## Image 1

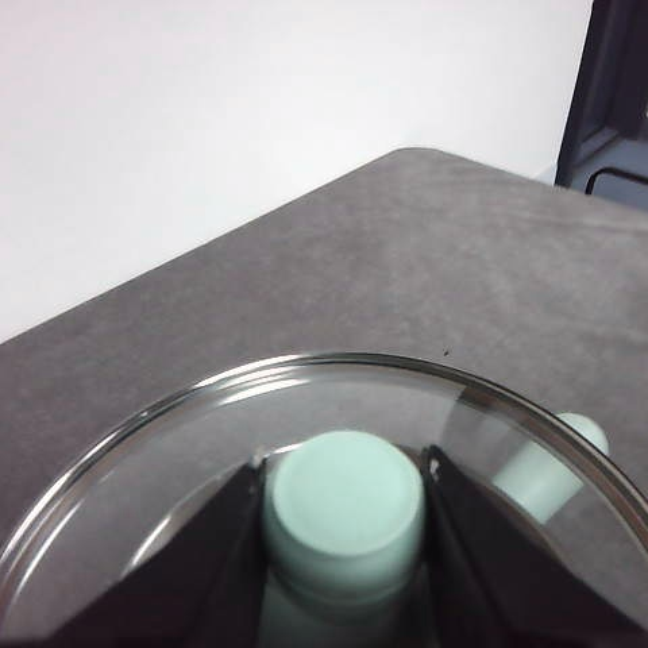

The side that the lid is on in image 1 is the left.
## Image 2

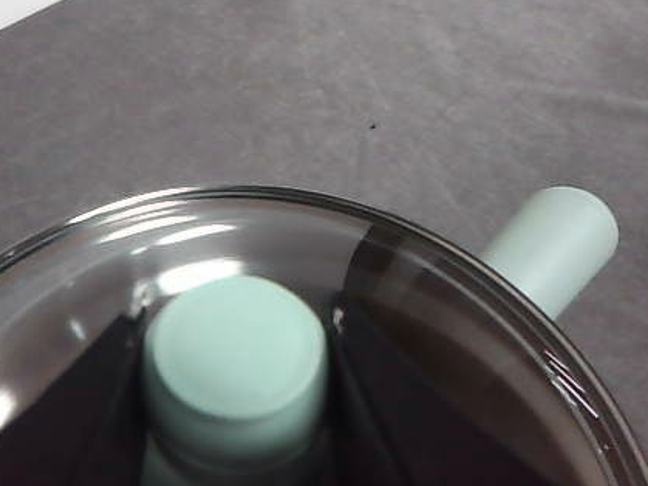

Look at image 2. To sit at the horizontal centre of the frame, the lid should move right.
